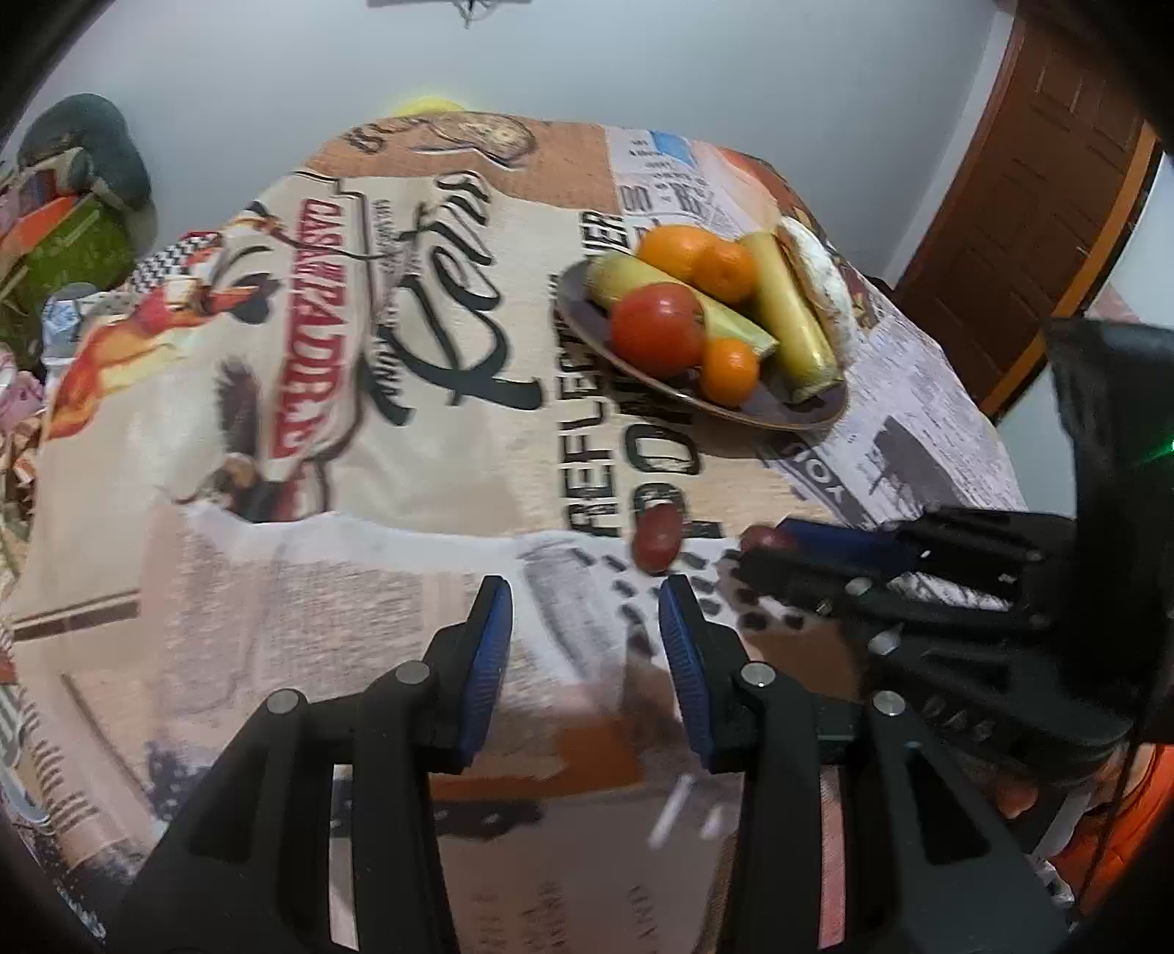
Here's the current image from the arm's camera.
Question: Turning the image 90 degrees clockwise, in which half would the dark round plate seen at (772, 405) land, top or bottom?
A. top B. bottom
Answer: B. bottom

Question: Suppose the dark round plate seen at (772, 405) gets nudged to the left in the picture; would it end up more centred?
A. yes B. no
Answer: A. yes

